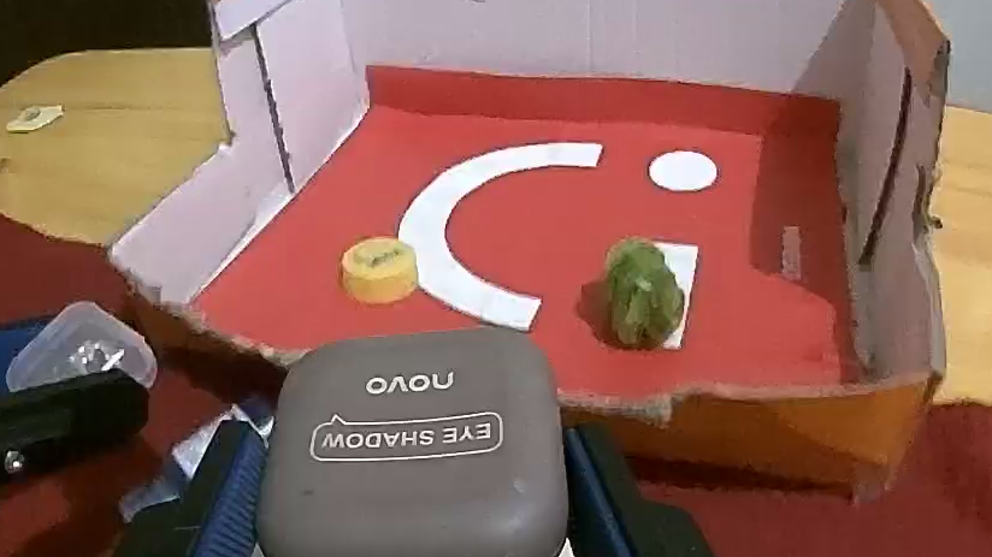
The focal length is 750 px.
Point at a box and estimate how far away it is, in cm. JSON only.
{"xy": [517, 99], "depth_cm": 38.3}
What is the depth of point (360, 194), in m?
0.357
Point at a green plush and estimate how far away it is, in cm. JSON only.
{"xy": [643, 294], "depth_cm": 23.4}
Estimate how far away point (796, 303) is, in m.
0.248
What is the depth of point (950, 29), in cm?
107.0
